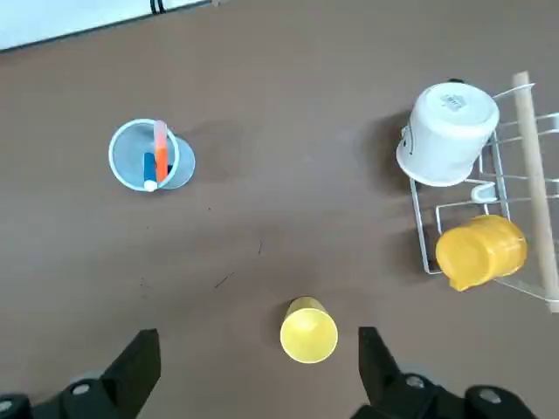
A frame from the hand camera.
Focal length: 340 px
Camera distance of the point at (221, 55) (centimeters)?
Looks like 50.7 centimeters.

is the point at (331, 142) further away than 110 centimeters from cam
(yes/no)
No

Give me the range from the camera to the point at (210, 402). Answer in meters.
I'd estimate 0.540 meters.

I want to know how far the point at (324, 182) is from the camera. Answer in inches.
It's 20.3 inches away.

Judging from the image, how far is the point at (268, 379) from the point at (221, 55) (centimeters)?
My estimate is 50.8 centimeters.

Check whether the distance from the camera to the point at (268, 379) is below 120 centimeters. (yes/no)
Yes

